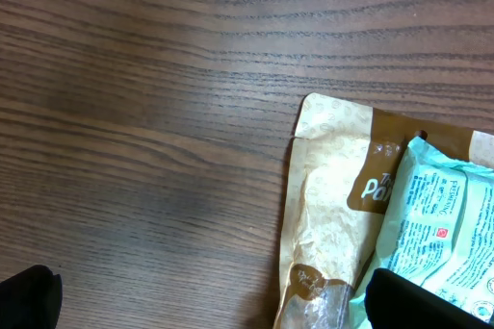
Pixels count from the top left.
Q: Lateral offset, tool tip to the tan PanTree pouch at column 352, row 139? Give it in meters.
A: right: 0.090 m
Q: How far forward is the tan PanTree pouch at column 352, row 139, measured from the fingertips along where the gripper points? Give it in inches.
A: approx. 4.2 in
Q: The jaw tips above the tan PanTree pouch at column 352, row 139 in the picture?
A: no
